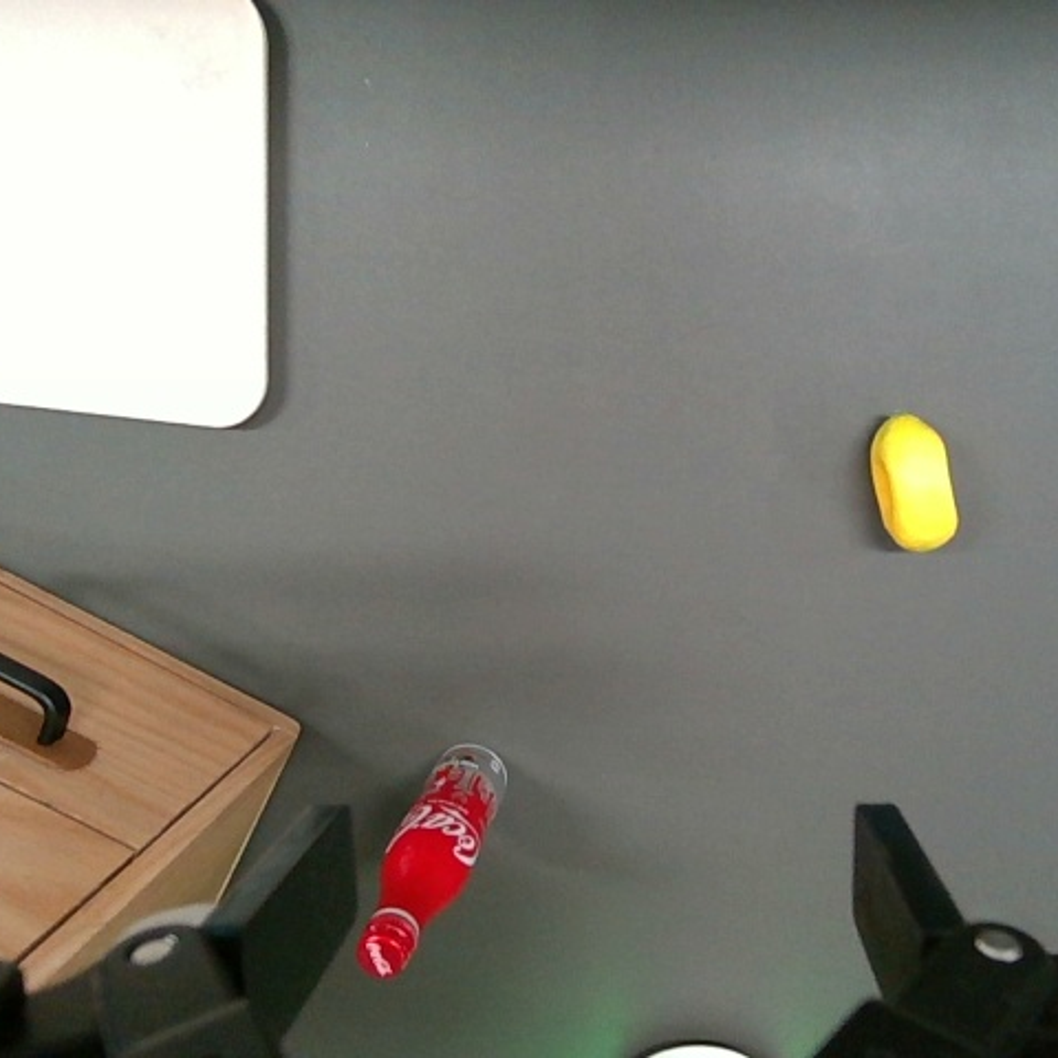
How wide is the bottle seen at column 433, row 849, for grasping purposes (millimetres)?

Around 51mm

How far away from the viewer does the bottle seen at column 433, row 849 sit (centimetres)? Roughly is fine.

Around 49cm

